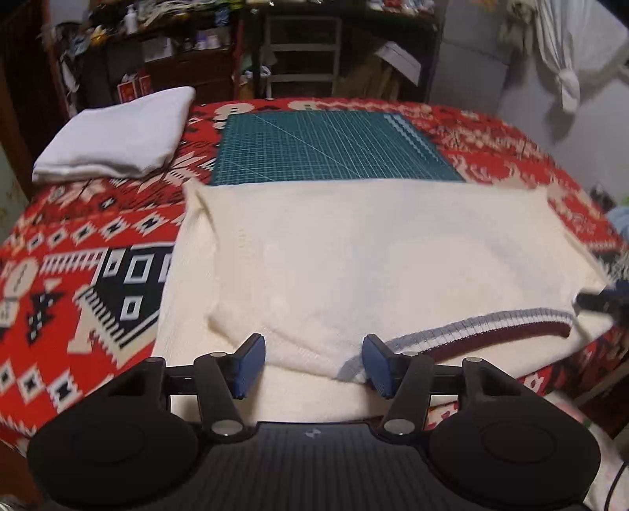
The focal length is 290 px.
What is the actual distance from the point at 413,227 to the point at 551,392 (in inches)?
7.41

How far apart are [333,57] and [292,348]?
1931mm

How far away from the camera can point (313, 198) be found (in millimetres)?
264

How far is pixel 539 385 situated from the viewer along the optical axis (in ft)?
0.53

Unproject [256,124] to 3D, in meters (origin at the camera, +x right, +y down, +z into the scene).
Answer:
(-0.089, -0.231, 0.401)

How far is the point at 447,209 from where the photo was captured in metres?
0.27

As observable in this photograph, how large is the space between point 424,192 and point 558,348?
0.20 meters

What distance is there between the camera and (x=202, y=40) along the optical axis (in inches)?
46.12

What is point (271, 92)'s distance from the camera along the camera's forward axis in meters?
1.62

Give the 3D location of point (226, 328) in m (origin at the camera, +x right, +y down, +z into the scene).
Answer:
(-0.055, 0.034, 0.176)

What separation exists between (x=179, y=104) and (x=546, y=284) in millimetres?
552

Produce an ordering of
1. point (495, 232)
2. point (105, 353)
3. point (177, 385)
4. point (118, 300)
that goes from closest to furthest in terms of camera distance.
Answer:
1. point (177, 385)
2. point (105, 353)
3. point (118, 300)
4. point (495, 232)

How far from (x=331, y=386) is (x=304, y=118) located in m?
0.41

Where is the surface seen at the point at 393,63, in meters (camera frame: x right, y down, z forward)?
(0.431, -1.156, 1.252)

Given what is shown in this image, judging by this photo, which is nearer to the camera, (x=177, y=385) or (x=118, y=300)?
(x=177, y=385)

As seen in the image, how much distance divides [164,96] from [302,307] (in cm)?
46.6

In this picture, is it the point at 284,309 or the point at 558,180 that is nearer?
the point at 284,309

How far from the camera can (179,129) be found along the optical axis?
0.35 meters

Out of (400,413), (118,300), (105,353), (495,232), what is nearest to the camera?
(400,413)

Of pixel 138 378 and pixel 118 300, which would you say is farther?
pixel 118 300

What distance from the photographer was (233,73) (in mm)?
1297

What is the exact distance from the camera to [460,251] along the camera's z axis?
23.1cm

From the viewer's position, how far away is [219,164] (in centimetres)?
32.0
